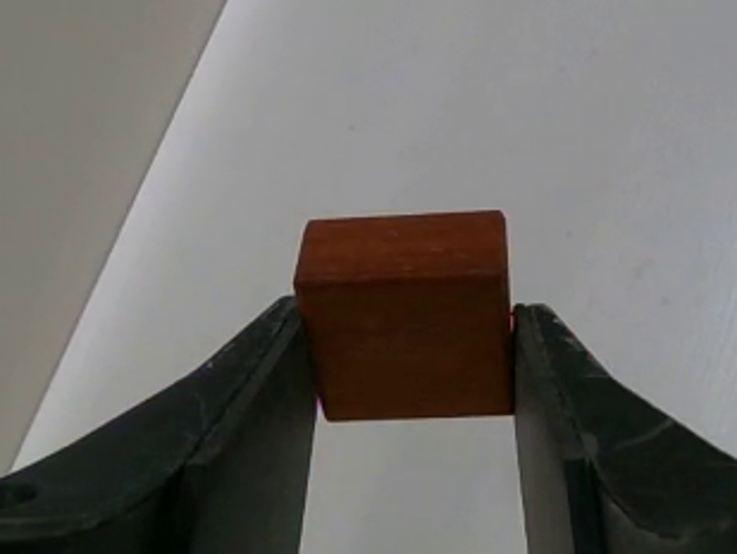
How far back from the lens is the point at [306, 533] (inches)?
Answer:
19.9
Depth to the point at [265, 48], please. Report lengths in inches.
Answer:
24.9
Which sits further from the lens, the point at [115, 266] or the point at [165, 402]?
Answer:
point at [115, 266]
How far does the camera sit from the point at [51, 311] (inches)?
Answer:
25.2
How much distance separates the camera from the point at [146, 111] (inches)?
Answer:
25.5
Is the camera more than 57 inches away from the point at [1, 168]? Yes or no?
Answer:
no
